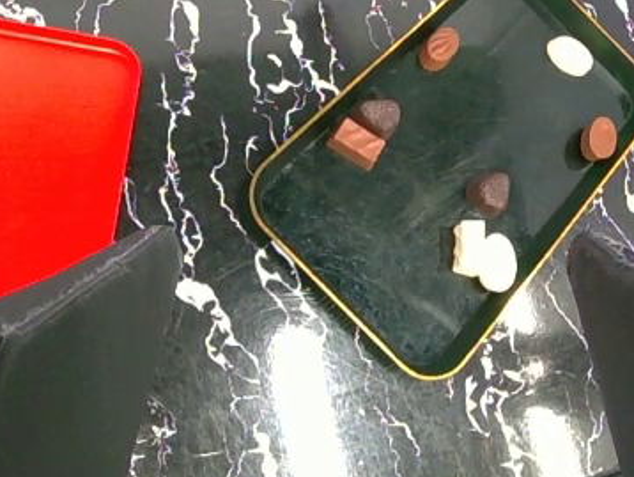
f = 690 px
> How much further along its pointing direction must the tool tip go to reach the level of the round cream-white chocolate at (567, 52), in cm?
Around 34.7 centimetres to go.
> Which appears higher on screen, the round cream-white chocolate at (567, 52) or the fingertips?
In the picture, the round cream-white chocolate at (567, 52) appears higher than the fingertips.
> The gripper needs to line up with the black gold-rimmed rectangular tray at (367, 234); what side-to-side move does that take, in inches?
Roughly 0.4 inches to the left.
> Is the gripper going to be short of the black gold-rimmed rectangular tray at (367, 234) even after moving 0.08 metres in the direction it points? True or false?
True.
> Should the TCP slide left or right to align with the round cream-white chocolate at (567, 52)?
Right!
